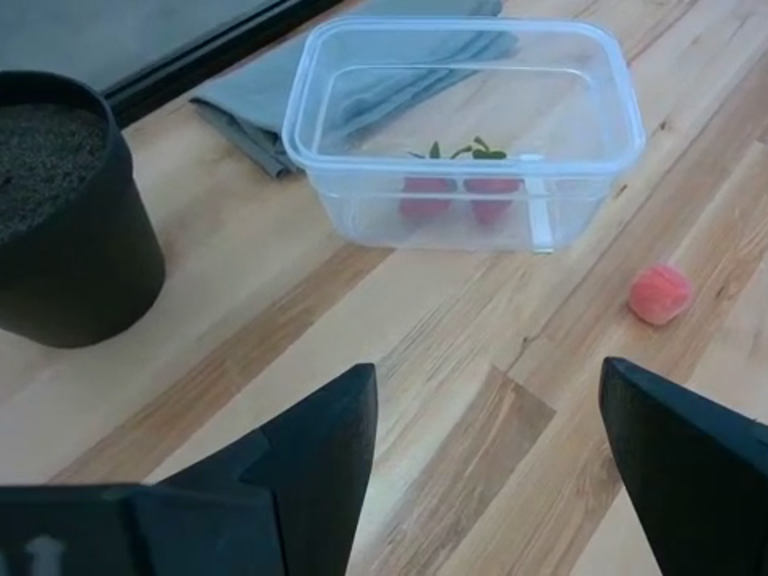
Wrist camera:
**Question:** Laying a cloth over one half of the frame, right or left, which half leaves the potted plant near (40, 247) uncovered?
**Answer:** right

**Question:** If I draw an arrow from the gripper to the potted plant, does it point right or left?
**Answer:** left

